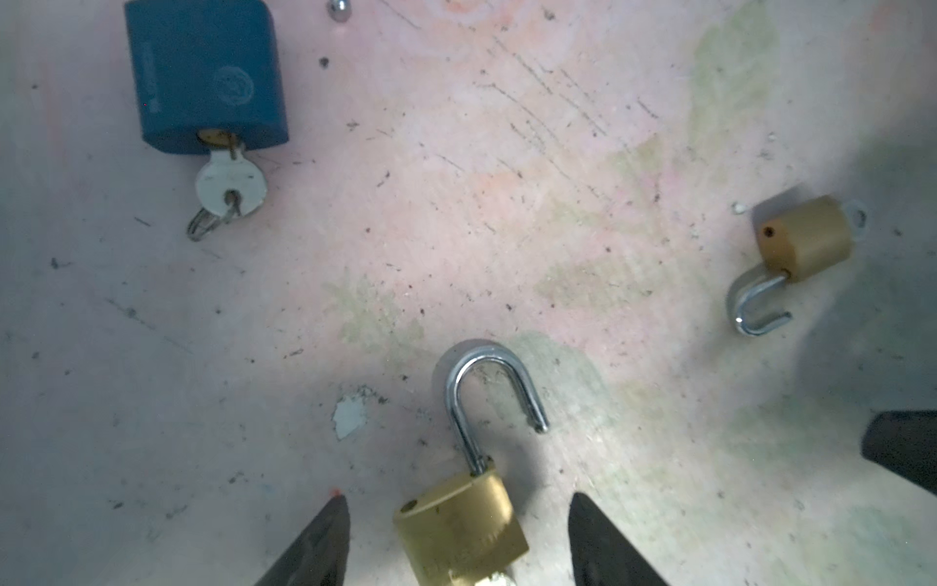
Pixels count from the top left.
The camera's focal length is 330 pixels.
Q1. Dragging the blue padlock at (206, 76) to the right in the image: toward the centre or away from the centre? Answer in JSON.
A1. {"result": "toward the centre"}

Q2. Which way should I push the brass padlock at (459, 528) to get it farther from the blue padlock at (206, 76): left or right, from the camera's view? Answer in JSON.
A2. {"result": "right"}

